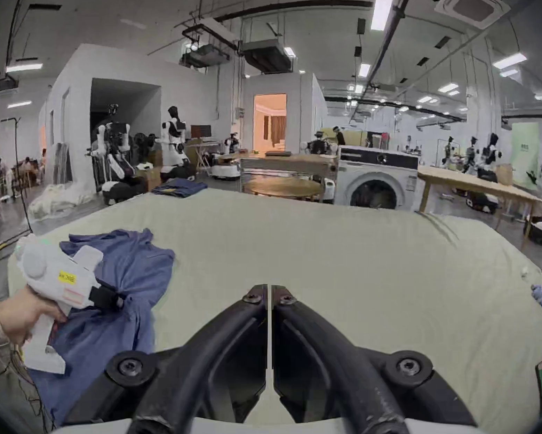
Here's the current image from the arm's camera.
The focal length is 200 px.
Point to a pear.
No pear in this image.
depth of the spot at pixel [409, 187]
Report lengths in cm.
Approx. 112.5 centimeters.
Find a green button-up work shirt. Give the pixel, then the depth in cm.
Not in this picture.
